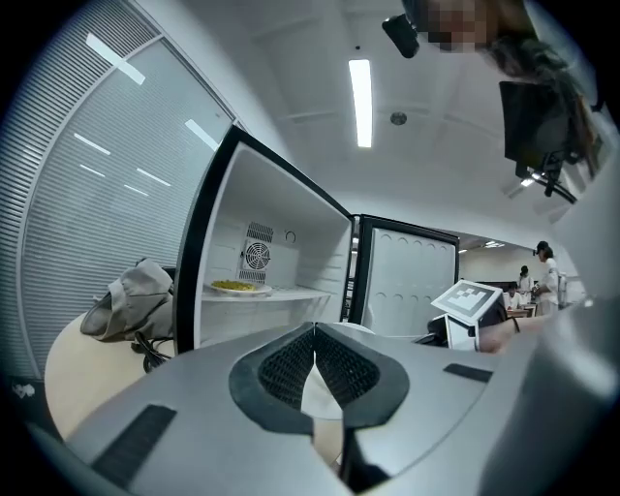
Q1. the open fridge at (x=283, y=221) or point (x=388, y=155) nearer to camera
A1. The open fridge at (x=283, y=221) is nearer.

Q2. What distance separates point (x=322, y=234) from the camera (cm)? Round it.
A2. Around 50 cm.

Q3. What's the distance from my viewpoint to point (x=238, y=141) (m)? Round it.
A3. 0.18 m from the camera.

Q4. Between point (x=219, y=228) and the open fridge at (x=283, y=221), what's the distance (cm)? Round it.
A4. Best guess: 21 cm.

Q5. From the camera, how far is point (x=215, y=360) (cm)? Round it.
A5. Looks like 5 cm.

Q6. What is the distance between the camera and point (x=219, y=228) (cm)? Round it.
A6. Maybe 34 cm.

